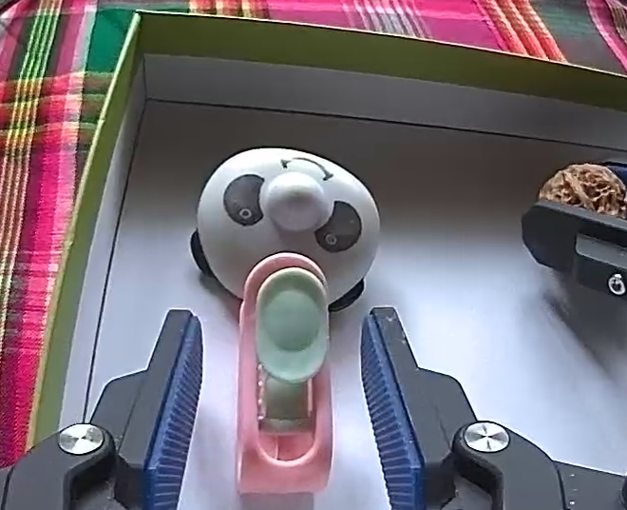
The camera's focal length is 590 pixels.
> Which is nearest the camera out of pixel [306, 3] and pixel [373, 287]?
pixel [373, 287]
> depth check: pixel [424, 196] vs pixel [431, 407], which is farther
pixel [424, 196]
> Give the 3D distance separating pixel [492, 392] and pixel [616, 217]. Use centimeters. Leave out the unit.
5.5
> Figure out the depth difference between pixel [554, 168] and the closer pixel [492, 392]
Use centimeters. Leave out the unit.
4.3
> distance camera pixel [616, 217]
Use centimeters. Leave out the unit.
13.7
